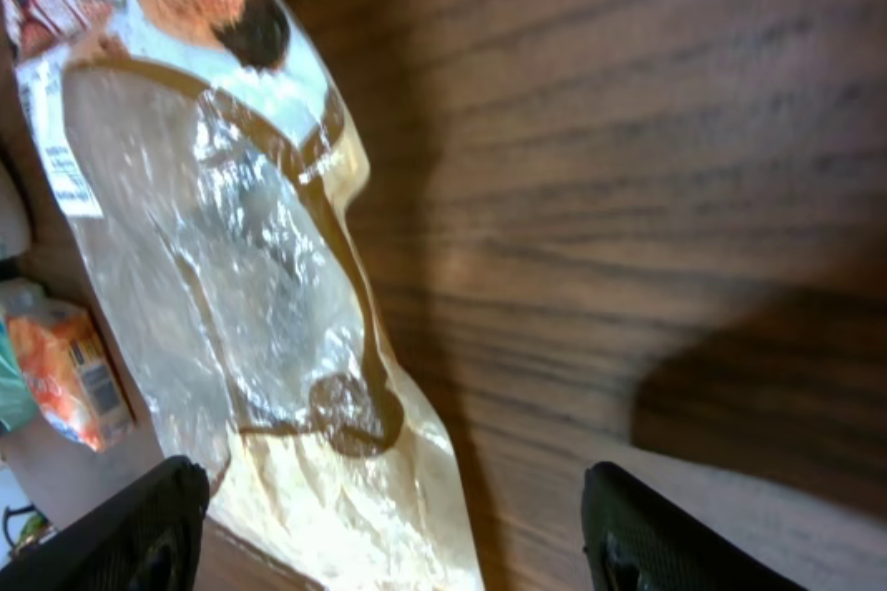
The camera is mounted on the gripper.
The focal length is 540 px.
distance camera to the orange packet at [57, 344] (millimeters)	260
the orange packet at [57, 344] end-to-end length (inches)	3.3
